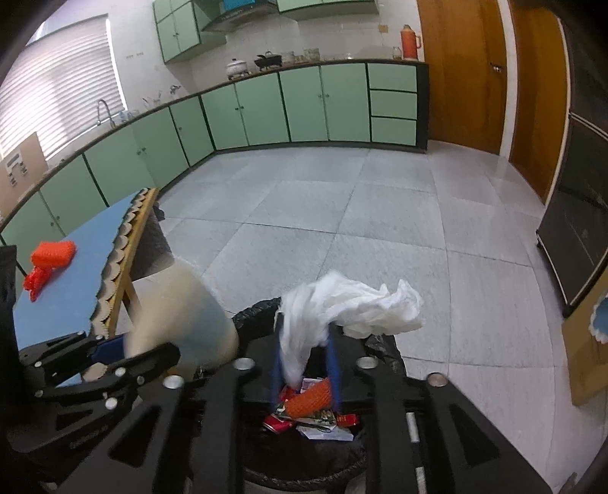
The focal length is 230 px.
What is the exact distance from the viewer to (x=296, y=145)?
1943 mm

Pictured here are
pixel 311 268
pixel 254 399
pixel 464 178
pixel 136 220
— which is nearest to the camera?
pixel 254 399

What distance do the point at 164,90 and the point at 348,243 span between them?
2.707 metres

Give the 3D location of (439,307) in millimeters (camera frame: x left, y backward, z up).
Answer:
(-447, -672, -160)

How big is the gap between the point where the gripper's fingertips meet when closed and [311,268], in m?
0.753

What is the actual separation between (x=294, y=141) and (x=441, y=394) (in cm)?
216.4

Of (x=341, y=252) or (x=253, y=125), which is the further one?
(x=253, y=125)

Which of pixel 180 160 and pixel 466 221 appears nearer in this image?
pixel 466 221

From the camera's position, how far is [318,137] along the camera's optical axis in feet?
5.946

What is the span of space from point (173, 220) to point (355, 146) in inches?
59.83

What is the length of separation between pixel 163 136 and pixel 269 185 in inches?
46.87

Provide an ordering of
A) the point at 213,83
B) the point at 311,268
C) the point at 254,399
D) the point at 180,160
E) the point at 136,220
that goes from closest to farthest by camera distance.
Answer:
the point at 254,399 → the point at 136,220 → the point at 311,268 → the point at 180,160 → the point at 213,83

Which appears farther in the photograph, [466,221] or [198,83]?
[198,83]

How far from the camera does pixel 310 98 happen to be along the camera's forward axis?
5.140 feet

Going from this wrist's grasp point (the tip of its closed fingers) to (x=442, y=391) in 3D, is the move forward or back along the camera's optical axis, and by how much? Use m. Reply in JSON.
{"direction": "back", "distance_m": 0.073}

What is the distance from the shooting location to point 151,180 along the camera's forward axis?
1575 millimetres

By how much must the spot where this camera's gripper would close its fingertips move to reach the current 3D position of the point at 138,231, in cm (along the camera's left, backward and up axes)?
(29.1, -20.0, 8.5)

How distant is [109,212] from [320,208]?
0.949 meters

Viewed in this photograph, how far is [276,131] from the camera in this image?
1.889 meters

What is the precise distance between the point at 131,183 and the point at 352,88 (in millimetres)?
1873

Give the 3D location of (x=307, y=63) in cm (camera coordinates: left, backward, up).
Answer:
(-2.0, -135.5, 154.2)

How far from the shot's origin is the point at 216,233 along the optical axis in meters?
1.156

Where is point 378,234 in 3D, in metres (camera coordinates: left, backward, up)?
(-0.316, -0.967, 0.108)

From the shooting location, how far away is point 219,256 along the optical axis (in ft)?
3.326

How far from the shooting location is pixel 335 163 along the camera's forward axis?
1.570 meters

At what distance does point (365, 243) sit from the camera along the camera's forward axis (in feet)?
3.074

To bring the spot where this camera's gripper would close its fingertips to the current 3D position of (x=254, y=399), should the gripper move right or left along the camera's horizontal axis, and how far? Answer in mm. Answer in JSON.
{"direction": "left", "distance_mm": 18}
